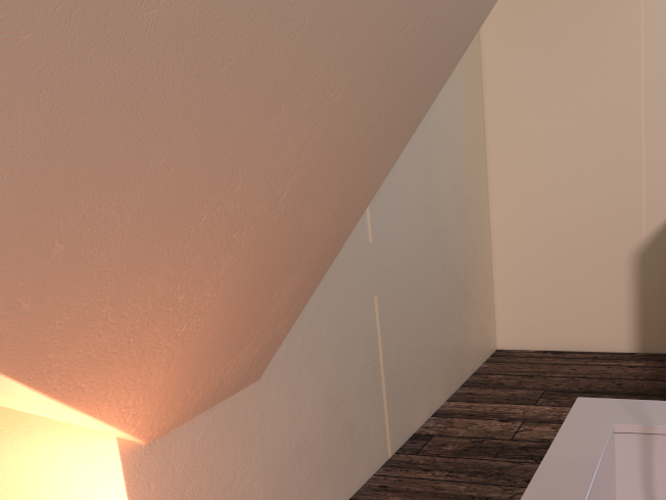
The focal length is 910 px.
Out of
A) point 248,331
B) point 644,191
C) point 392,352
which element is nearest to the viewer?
point 248,331

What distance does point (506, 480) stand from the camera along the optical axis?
2942mm

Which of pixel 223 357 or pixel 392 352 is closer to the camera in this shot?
pixel 223 357

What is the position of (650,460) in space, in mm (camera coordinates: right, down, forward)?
(541, 358, 1492)

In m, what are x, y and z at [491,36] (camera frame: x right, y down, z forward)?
(0.76, -1.01, 4.39)

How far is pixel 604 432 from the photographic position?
148cm

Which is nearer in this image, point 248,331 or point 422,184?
point 248,331

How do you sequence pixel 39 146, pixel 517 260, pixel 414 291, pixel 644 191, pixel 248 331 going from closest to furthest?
pixel 39 146
pixel 248 331
pixel 414 291
pixel 644 191
pixel 517 260

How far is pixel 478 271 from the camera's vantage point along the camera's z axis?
4326 mm

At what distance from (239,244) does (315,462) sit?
125cm

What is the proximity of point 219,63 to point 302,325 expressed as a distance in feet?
5.00

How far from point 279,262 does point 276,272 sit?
0.04 meters

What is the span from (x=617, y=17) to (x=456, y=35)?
257 cm

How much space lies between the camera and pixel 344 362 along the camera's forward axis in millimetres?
2879

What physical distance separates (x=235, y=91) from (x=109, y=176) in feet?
0.74

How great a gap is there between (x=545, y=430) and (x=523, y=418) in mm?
172

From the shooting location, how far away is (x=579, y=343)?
14.6ft

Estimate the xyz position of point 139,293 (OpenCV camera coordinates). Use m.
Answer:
(-0.29, 0.07, 1.40)

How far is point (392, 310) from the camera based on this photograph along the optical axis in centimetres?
327

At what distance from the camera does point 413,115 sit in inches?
77.9

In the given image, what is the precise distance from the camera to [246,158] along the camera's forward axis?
4.61 ft

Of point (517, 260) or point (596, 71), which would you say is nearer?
point (596, 71)

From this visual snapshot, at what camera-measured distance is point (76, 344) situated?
1.33m
